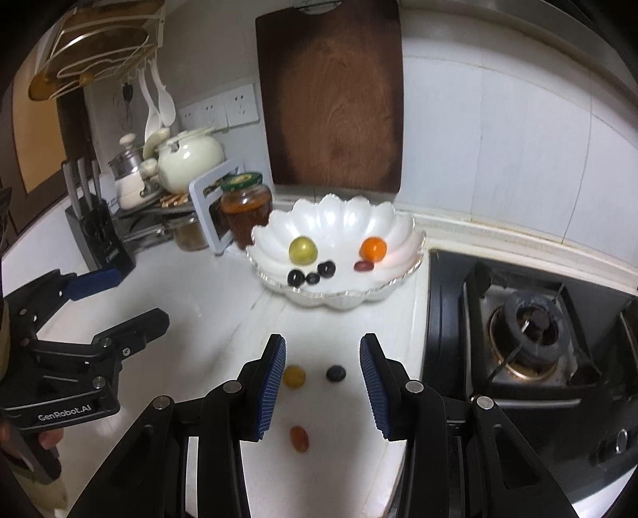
Q1. distance from camera to the bowl? Use mm. (Use "skip" if it's out of view.)
A1. 485 millimeters

Q2. How far away does the orange fruit near column 373, row 248 sit from the point where this was shot? Use mm. (Use "skip" if it's out of view.)
A2. 392 millimeters

Q3. Is the yellow fruit near column 294, row 377 out past 100 millimeters from the camera? (Use "skip" if it's out of view.)
A3. yes

Q4. What's the camera depth reading for pixel column 280, row 126? Use mm.
A4. 409 millimeters

